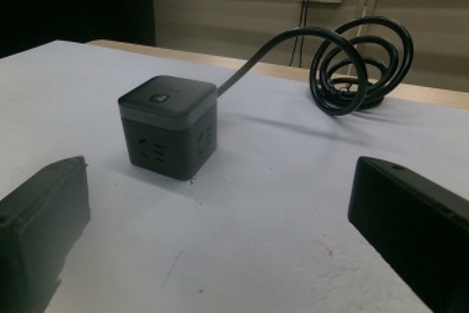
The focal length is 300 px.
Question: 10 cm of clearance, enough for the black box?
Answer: yes

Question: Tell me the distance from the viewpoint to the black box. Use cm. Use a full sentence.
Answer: The image puts the black box at a depth of 20.0 cm.

